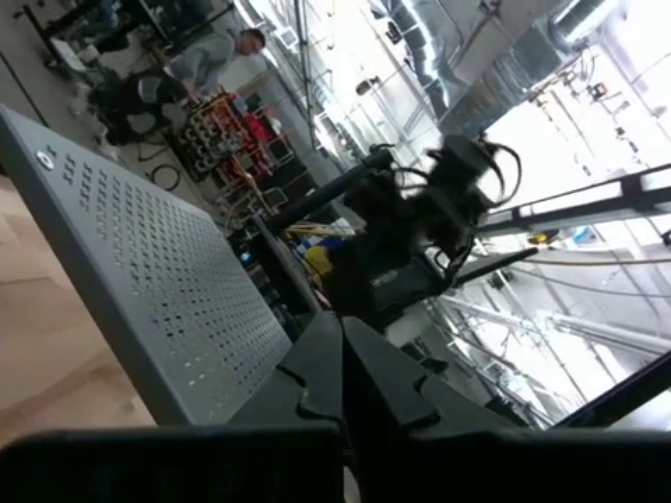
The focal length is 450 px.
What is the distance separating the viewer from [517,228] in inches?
142.43

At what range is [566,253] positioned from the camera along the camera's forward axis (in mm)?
3631

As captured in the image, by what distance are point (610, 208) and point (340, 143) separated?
2235mm

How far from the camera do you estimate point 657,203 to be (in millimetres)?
2648

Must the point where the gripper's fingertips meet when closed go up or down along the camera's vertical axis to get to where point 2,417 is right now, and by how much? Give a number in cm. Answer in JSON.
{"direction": "down", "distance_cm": 8.5}

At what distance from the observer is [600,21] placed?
2456 mm

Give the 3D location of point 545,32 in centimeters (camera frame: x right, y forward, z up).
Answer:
(116.1, 258.8, 121.2)

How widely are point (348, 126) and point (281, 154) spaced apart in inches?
26.51

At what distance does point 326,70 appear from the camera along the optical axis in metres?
4.129

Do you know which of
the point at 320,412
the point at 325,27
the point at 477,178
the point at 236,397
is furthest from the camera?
the point at 325,27

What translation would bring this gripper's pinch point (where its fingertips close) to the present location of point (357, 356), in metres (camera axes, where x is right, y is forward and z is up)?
(0.002, -0.027, 0.001)

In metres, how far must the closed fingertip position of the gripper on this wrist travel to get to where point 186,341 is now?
0.148

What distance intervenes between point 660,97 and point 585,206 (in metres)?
0.790

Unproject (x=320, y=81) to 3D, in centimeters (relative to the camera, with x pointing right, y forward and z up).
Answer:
(-14.0, 414.3, 155.0)

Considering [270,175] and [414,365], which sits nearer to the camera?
[414,365]

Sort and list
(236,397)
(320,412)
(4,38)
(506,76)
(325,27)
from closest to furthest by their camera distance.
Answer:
(320,412), (236,397), (4,38), (506,76), (325,27)

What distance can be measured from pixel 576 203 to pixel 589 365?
1.420 meters

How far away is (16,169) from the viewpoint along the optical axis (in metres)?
0.184

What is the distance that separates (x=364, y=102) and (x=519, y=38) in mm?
1646

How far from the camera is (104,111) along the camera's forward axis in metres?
3.047

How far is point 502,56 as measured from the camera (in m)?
2.926

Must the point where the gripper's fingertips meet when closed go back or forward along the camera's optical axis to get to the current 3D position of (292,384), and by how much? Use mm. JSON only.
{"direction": "back", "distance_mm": 41}

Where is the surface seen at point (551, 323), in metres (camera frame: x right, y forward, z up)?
(1.740, 3.773, -0.584)

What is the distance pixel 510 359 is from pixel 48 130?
4.270 metres

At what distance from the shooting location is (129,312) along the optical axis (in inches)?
7.52

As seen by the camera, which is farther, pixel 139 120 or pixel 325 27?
pixel 325 27

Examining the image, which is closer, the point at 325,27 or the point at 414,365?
the point at 414,365
